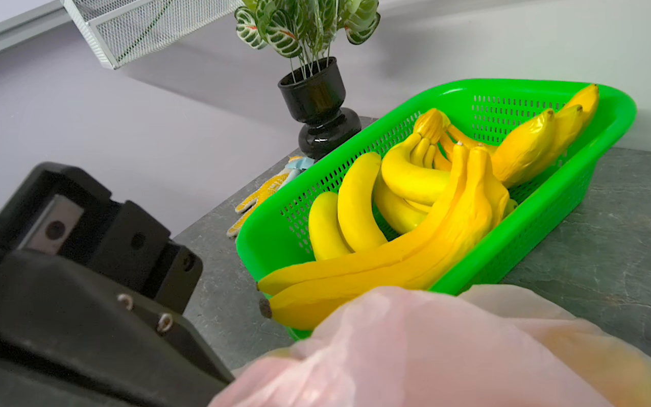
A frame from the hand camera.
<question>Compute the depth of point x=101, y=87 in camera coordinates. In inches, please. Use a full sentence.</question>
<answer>The range from the camera to point x=101, y=87 is 23.9in.</answer>
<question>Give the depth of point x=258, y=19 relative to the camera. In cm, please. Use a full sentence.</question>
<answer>Along the camera's viewing axis, point x=258, y=19 is 46.2cm out.</answer>
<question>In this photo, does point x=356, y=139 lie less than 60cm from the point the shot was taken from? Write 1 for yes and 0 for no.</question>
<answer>1</answer>
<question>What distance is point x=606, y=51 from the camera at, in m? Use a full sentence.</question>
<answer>The estimated depth of point x=606, y=51 from the camera is 0.389m.</answer>
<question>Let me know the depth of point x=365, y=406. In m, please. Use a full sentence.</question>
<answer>Point x=365, y=406 lies at roughly 0.070m from the camera.</answer>
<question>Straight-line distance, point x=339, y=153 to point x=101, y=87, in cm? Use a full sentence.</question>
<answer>From point x=339, y=153 to point x=101, y=87 it is 45.2cm.</answer>
